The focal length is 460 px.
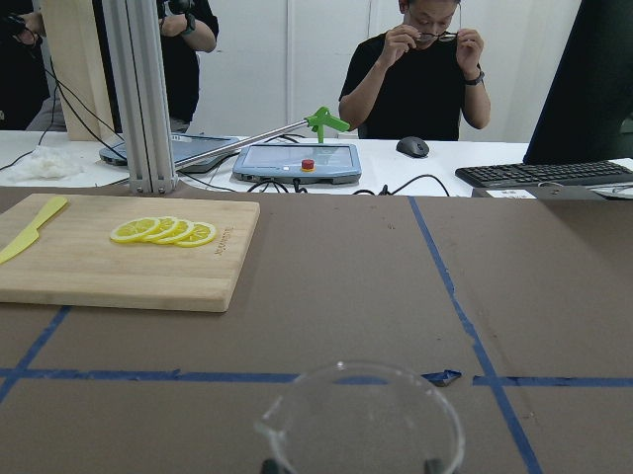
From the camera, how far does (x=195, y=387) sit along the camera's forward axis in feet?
1.205

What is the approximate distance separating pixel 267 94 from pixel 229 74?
221 mm

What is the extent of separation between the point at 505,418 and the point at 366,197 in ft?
1.407

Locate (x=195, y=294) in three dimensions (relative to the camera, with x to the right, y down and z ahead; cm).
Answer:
(-12.0, 5.8, 44.9)

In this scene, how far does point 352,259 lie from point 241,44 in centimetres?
213.1

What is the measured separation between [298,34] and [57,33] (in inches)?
55.72

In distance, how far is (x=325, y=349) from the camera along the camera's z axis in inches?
16.22

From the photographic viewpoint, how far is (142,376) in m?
0.376

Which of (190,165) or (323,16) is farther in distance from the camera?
(323,16)

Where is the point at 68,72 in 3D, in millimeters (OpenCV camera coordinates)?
(-663, -435, 1216)

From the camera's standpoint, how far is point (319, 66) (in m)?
2.438

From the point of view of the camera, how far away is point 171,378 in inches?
14.77

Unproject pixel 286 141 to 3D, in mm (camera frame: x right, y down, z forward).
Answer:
(-85, -254, 1235)

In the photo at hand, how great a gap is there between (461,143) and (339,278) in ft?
3.239

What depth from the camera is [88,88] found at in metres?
1.237

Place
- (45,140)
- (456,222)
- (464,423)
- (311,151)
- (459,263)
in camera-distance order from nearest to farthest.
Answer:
(464,423) < (459,263) < (456,222) < (311,151) < (45,140)

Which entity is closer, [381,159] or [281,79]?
[381,159]

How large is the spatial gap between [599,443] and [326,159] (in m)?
0.870

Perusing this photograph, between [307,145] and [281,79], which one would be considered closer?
[307,145]

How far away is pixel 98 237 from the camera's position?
54.5 cm

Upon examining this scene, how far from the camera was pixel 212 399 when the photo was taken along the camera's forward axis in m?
0.358

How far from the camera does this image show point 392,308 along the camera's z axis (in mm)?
469

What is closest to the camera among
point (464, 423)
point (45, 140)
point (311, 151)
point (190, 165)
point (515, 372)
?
point (464, 423)
